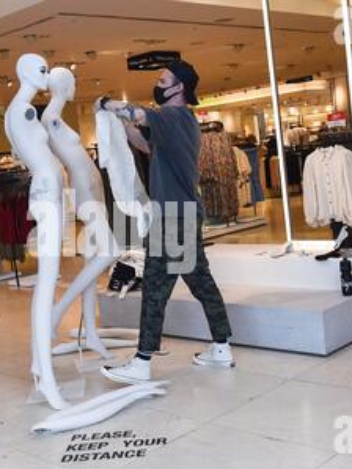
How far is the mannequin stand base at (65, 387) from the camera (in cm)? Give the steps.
Edge pixels: (26, 400), (85, 387)
True size ≈ 33.6 cm
Size in pixels = √((85 - 26)² + (400 - 387)²) = 60 px
Focal length ≈ 710 px
Depth = focal length · true size / size in pixels = 710 · 33.6 / 60 = 397.6 cm
